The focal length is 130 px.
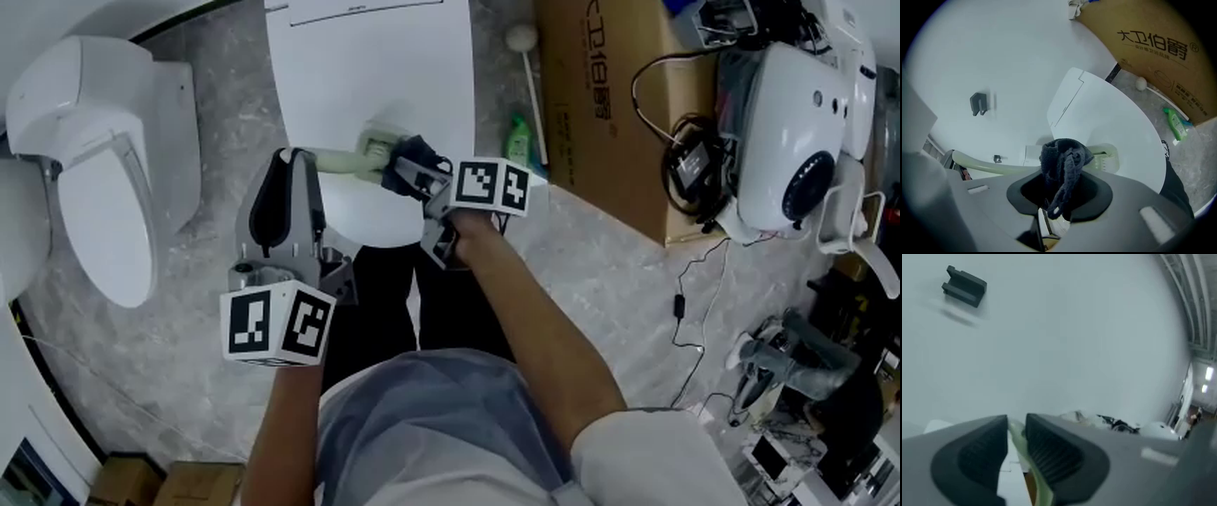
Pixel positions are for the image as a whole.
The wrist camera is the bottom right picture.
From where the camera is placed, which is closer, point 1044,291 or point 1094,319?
point 1044,291

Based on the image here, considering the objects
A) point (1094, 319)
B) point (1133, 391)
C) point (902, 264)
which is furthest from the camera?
point (1133, 391)

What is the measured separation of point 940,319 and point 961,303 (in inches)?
4.74

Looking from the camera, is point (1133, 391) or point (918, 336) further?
point (1133, 391)

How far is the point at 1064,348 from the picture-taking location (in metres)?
0.724

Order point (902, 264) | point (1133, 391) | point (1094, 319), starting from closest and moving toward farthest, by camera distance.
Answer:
point (902, 264) < point (1094, 319) < point (1133, 391)

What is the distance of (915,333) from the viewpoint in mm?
317

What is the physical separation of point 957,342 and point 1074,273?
716mm

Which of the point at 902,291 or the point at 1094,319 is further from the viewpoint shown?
the point at 1094,319

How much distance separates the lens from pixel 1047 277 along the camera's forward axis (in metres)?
0.539

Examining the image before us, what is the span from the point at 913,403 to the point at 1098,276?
129.2 cm

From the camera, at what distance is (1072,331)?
71.4 cm

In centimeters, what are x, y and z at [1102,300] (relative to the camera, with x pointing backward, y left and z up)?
(-76.1, -29.8, 47.2)

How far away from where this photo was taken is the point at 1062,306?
633 millimetres

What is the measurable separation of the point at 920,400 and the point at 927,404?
4.7 centimetres

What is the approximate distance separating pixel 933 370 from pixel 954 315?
0.911 ft

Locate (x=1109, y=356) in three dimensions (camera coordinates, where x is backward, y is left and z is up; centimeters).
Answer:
(-93.3, -34.8, 15.2)

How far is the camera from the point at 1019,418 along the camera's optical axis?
744 millimetres

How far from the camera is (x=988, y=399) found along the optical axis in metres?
0.606

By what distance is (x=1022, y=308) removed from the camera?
53.4 cm

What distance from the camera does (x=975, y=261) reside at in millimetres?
341

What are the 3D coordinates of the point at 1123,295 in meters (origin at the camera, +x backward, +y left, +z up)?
(-0.856, -0.506, 0.570)

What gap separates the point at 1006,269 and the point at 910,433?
1047 millimetres
